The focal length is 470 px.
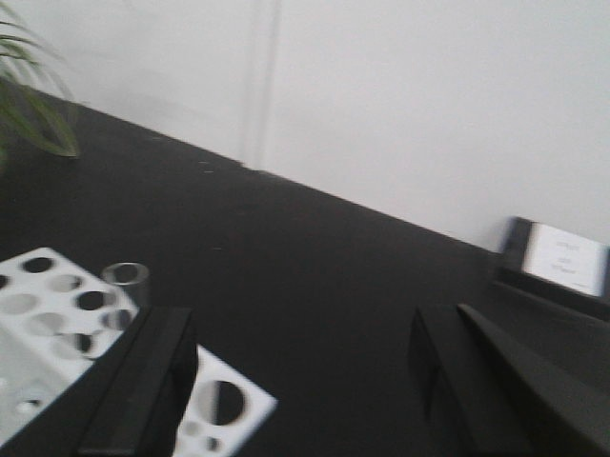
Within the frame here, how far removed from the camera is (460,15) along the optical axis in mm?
644

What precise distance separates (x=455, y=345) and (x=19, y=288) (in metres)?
0.325

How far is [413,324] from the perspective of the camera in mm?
113

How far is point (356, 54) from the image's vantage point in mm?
718

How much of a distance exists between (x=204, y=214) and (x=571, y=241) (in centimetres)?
51.1

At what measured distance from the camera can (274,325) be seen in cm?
48.8

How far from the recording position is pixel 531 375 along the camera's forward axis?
80 mm

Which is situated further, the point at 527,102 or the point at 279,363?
the point at 527,102

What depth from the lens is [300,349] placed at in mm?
462

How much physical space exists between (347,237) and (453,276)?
15.5cm

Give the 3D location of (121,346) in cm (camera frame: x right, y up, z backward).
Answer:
(-3.7, -2.7, -9.6)

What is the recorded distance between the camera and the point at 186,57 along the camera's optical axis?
0.843m

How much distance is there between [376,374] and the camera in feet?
1.487

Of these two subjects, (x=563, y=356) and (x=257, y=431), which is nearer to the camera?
(x=257, y=431)

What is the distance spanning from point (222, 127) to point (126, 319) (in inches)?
25.52

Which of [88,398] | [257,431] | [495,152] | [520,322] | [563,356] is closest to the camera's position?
[88,398]

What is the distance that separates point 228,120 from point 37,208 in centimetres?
36.2

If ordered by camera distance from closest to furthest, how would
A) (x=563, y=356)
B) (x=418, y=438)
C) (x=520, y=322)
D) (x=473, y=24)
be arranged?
(x=418, y=438)
(x=563, y=356)
(x=520, y=322)
(x=473, y=24)

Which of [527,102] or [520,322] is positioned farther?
[527,102]

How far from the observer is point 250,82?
807 mm

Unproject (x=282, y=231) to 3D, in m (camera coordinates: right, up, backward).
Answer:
(-0.032, -0.026, -0.667)

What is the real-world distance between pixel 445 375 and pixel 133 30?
92.6 cm

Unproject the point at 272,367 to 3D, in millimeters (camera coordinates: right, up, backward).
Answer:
(-31, -142, -437)
